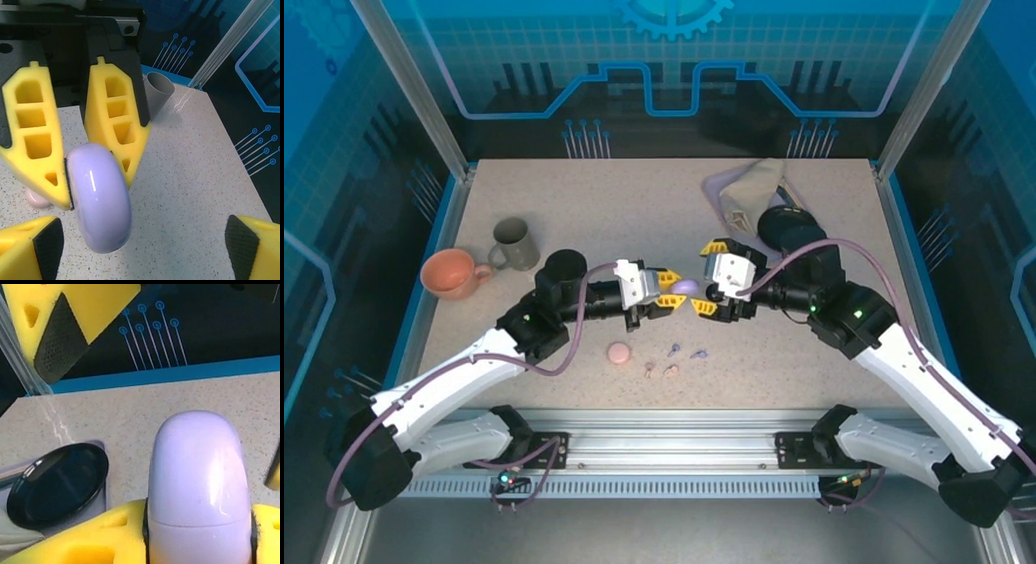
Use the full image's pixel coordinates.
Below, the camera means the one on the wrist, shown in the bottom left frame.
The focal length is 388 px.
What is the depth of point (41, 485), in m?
0.554
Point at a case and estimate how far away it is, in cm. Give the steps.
Pixel: (198, 496)
Edge pixels: (147, 517), (251, 517)
Size in pixels = 251 - 147 = 104 px
True size ~ 2.0 cm
Depth = focal length * true size / size in pixels = 388 * 2.0 / 104 = 7.5 cm
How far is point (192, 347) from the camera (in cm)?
76.7
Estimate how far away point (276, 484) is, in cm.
9.1
